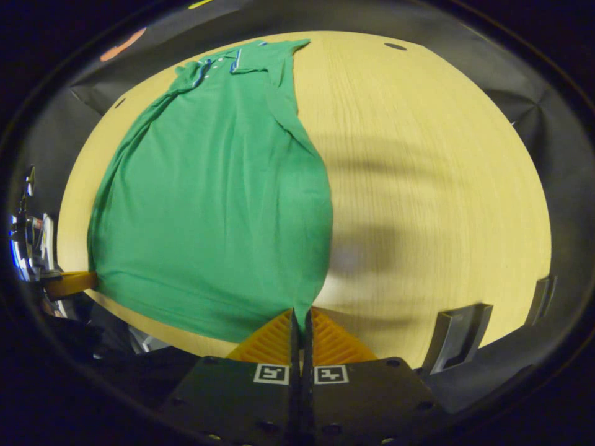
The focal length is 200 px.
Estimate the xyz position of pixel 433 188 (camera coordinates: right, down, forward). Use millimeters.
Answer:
(113, -34, 136)

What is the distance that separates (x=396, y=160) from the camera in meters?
0.146

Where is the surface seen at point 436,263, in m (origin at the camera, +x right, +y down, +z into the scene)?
(0.108, 0.035, 0.124)

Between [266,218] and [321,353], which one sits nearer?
[321,353]

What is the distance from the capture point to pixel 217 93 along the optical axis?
19.7cm

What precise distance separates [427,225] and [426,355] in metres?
0.134

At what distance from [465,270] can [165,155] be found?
327mm

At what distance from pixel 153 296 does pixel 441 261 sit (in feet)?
0.866

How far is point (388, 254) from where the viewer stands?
133 millimetres

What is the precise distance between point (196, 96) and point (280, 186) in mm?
231

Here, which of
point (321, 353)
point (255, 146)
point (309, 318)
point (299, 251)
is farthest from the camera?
point (255, 146)

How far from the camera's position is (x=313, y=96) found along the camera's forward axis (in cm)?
17.5

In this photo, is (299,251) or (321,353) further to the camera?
(299,251)

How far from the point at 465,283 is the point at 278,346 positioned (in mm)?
156

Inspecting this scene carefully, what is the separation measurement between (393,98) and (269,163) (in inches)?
6.53

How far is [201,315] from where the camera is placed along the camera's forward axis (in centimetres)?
14.1

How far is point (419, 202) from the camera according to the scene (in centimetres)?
13.5

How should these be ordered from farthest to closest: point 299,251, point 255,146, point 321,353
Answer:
point 255,146, point 299,251, point 321,353

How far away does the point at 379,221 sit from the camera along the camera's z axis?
139 millimetres

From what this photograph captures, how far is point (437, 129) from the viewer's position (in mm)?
146

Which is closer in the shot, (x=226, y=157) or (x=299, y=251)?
(x=299, y=251)

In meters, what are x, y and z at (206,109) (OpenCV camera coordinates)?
(-0.114, -0.161, 0.189)

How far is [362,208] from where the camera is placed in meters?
0.143
